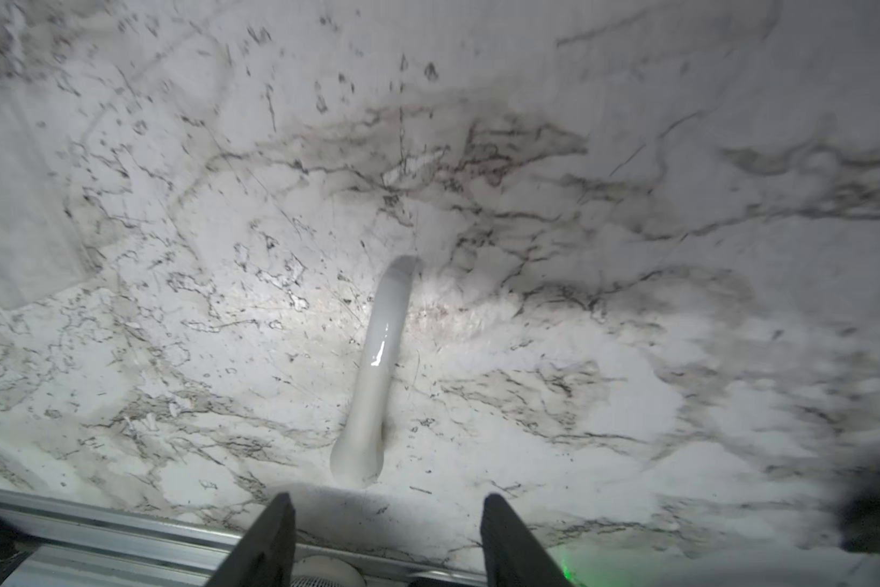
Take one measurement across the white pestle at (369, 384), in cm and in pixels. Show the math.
True span: about 9.5 cm
Edge pixels: (351, 488), (391, 261)
Span in pixels = sqrt((391 - 351)^2 + (488 - 261)^2) = 230 px
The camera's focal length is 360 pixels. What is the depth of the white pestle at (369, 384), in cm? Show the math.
Depth = focal length * true span / span in pixels = 360 * 9.5 / 230 = 14.9 cm
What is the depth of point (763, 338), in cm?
13.4
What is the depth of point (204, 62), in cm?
12.4
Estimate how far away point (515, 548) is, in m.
0.07
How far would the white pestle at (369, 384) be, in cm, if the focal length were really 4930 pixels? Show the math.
Depth = focal length * true span / span in pixels = 4930 * 9.5 / 230 = 203.6 cm
